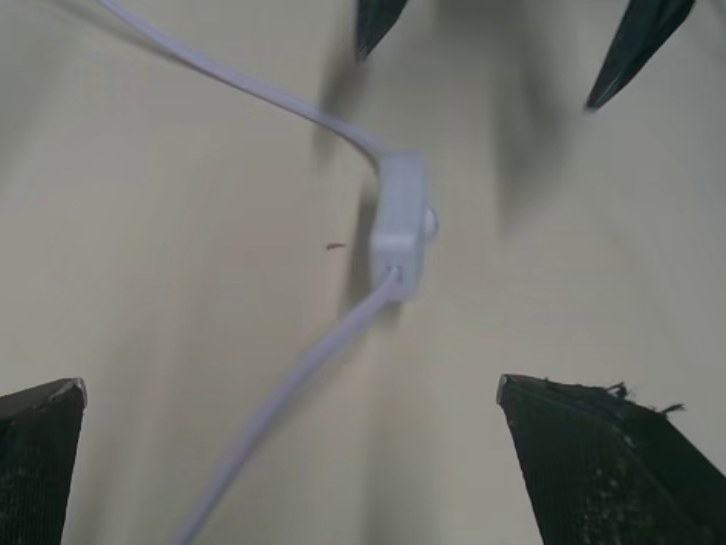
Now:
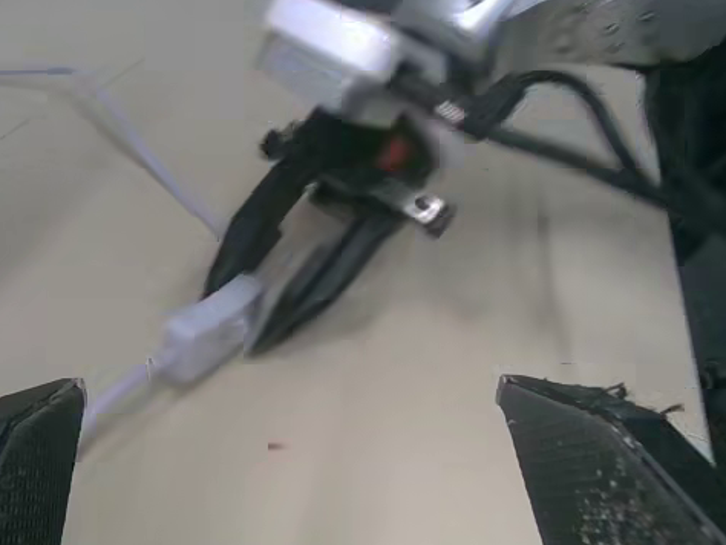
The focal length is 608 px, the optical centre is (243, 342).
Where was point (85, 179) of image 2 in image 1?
[72, 34]
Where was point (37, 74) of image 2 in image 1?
out of view
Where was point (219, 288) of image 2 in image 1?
moved
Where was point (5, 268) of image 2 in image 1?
[16, 139]
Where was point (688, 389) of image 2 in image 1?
out of view
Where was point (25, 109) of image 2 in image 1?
out of view
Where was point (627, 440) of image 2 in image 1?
on the gripper
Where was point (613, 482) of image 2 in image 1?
on the gripper
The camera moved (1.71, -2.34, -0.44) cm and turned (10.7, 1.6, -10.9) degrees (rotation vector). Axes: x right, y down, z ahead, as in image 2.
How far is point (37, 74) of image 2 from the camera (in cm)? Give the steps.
In image 1: out of view, so can't triangulate
Estimated depth ≈ 41.4 cm
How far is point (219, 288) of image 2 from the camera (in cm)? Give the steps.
In image 1: it moved, so can't triangulate
Estimated depth ≈ 24.9 cm
